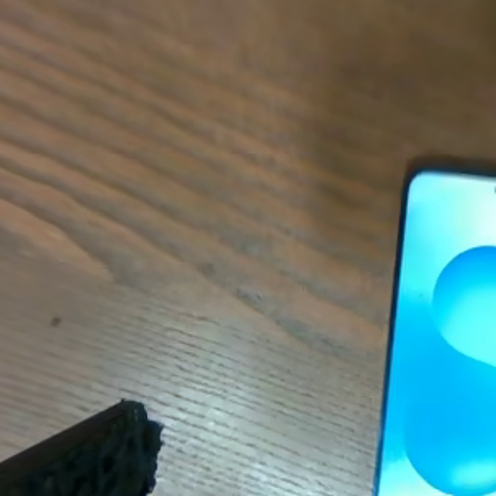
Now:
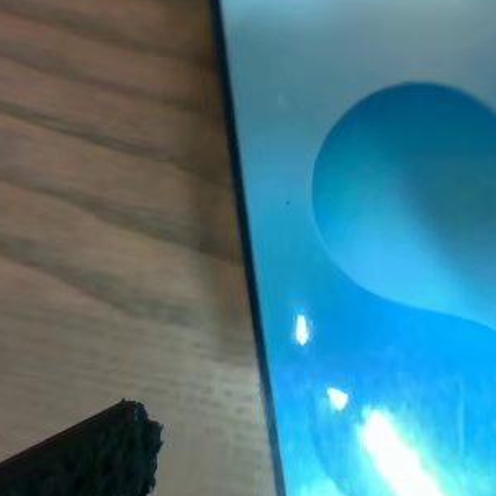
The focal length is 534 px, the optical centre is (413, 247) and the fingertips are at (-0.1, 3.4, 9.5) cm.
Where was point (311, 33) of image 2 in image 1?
[449, 215]
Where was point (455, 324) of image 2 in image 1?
[494, 372]
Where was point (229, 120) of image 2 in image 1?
[399, 251]
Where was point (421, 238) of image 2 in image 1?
[485, 322]
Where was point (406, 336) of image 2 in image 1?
[467, 375]
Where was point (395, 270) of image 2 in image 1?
[469, 338]
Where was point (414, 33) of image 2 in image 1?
out of view
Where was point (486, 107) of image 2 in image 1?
out of view
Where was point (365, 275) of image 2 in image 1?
[454, 339]
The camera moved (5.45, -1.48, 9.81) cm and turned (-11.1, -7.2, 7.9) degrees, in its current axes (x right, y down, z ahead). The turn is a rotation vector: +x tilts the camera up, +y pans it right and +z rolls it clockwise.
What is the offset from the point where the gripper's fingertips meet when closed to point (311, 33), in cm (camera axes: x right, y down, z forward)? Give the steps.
In image 1: (449, 215)
Lens distortion: small
Corrected for the turn = (449, 215) rotated by (11.1, 7.2, -7.9) degrees = (507, 98)
Parallax in x = 507 − 311 = 196 px
Pixels from centre = 507 − 413 = 94 px
Depth = (focal length × move right − pixels from centre × move ahead) / parallax = (534 × 5.45 − 94 × 9.81) / 196 = (2910.3 − 922.14) / 196 = 1988.16 / 196 = 10.1 cm
Right of the camera = (x − centre x) × depth / focal length = (311 − 413) × 10.1 / 534 = -1.9 cm
Down from the camera = (y − centre y) × depth / focal length = (33 − 247) × 10.1 / 534 = -4.0 cm
From the fingertips = (right, down, depth) − fingertips = (-1.9, -4.0, 10.1) − (-0.1, 3.4, 9.5) = (-1.8, -7.4, 0.6) cm
Would the fingertips close on that exact spot? no
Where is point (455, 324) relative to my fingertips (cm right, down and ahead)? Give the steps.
In image 1: (494, 372)
Lens distortion: small
Corrected for the turn = (494, 372) rotated by (11.1, 7.2, -7.9) degrees = (571, 252)
Parallax in x = 571 − 455 = 116 px
Pixels from centre = 571 − 413 = 158 px
Depth = (focal length × move right − pixels from centre × move ahead) / parallax = (534 × 5.45 − 158 × 9.81) / 116 = (2910.3 − 1549.98) / 116 = 1360.32 / 116 = 11.7 cm
Right of the camera = (x − centre x) × depth / focal length = (455 − 413) × 11.7 / 534 = 0.9 cm
Down from the camera = (y − centre y) × depth / focal length = (324 − 247) × 11.7 / 534 = 1.7 cm
From the fingertips = (right, down, depth) − fingertips = (0.9, 1.7, 11.7) − (-0.1, 3.4, 9.5) = (1.0, -1.7, 2.2) cm
Would the fingertips close on that exact spot? no
